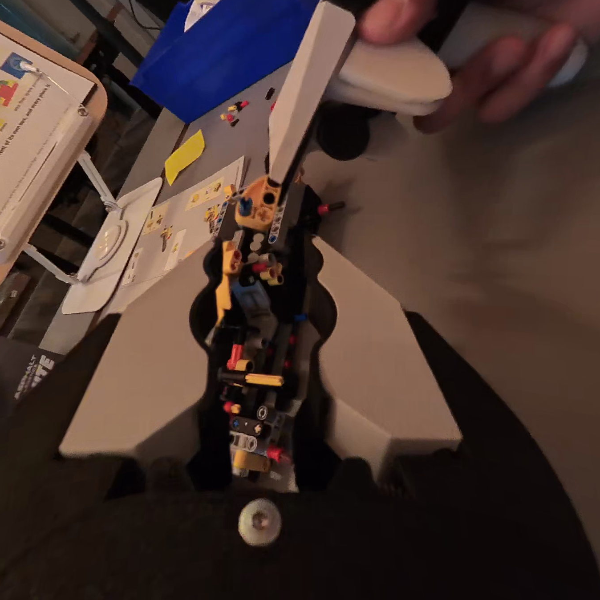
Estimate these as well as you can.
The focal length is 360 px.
Could you estimate how far the surface at [563, 357] is from the camera? -> Approx. 155 millimetres
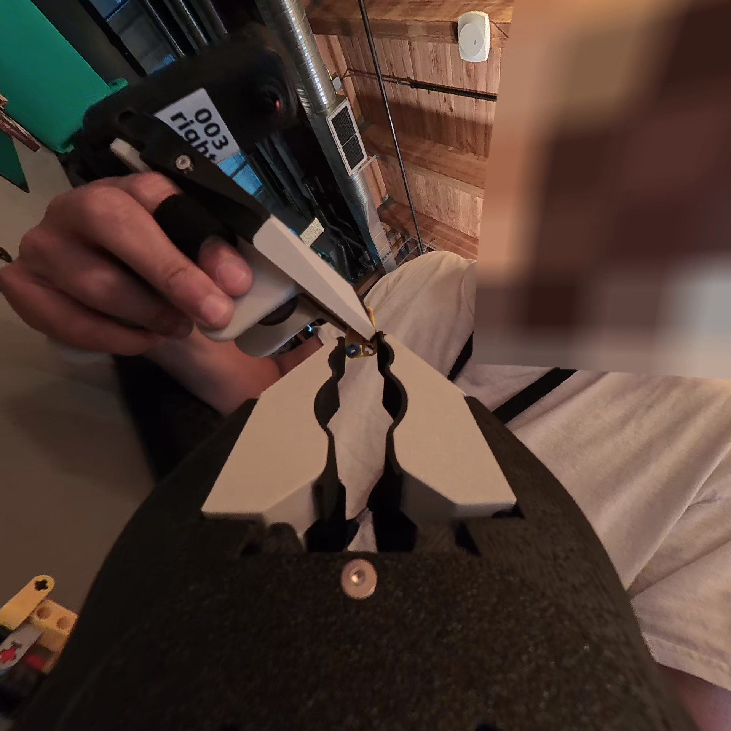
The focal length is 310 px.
Could you estimate how far the surface at [14, 620] is from the camera? -> Approx. 103 millimetres
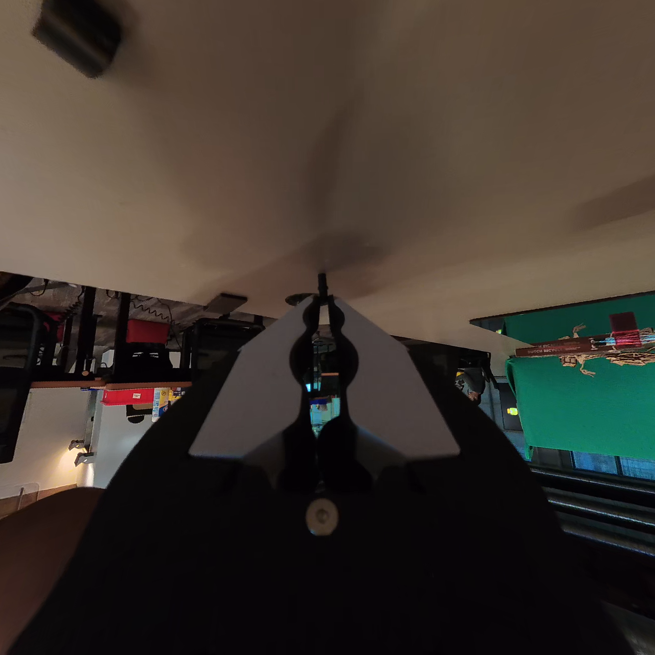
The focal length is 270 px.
Could you estimate how far the surface at [333, 268] is from the camera? -> Approx. 149 millimetres
